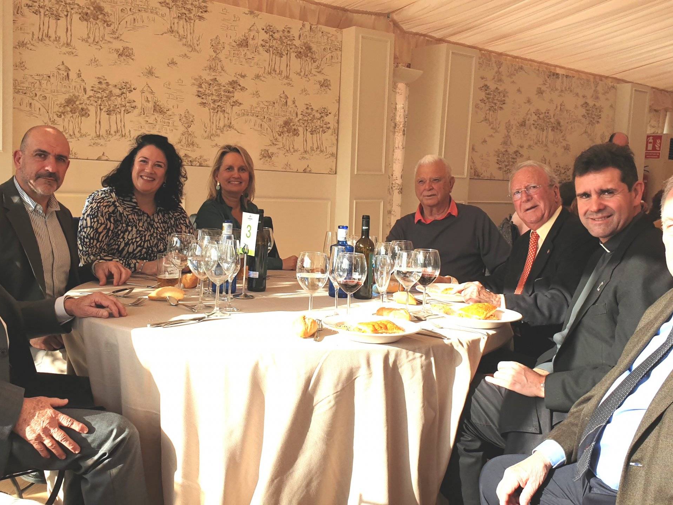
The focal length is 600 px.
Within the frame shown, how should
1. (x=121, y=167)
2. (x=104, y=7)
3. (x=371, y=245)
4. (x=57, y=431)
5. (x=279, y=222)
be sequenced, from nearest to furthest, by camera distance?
1. (x=57, y=431)
2. (x=371, y=245)
3. (x=121, y=167)
4. (x=104, y=7)
5. (x=279, y=222)

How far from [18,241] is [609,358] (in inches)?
85.9

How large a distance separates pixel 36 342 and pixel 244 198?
1.58 m

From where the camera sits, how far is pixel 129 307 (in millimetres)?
2007

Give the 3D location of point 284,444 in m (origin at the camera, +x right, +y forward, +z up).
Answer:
(-0.14, 1.62, -0.52)

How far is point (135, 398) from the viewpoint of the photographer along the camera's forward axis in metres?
1.69

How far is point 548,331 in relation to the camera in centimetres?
245

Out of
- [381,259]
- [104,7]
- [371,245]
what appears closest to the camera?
[381,259]

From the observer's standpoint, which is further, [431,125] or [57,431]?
[431,125]

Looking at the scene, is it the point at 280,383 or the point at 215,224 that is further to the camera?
the point at 215,224

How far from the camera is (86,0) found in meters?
4.72

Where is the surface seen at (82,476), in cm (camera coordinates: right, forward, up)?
(-67, 157, -59)

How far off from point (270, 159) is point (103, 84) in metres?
1.72

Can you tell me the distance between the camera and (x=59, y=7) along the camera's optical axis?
4603mm

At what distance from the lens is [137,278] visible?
263cm

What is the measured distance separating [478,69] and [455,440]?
6418 millimetres

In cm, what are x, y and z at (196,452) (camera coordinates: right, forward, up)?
(-38, 163, -54)

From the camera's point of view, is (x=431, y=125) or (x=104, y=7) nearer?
(x=104, y=7)

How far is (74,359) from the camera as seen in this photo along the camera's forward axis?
2.20 metres

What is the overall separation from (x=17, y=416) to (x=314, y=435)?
76 centimetres

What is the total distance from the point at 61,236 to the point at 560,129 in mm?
7820

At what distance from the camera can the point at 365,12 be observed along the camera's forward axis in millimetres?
6480

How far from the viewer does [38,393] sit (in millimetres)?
1878
